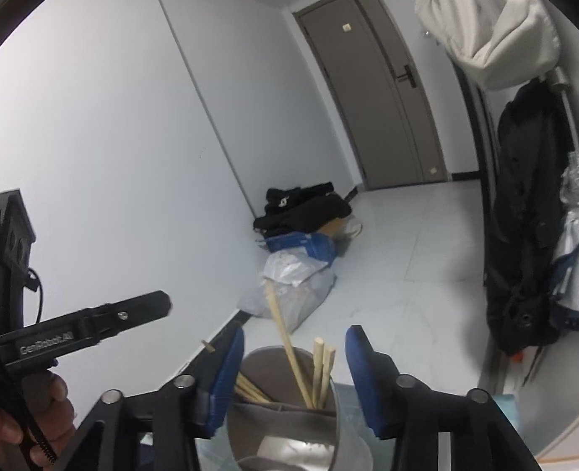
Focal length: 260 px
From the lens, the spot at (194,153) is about 3.8 ft away.
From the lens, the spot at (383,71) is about 6.0 ft away.
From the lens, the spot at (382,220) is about 5.9 ft away.
